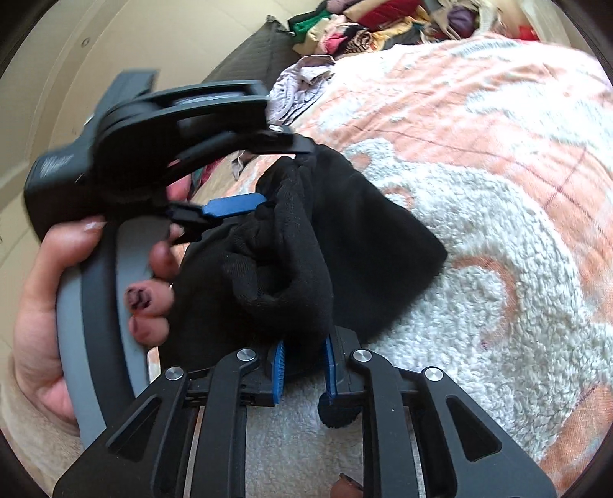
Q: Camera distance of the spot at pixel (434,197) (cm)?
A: 13.3
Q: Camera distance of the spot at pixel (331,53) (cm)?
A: 111.0
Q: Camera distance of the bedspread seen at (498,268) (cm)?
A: 8.1
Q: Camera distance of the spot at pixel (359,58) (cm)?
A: 60.6
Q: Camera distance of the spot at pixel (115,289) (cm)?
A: 8.2
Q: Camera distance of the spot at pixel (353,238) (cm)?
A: 13.7
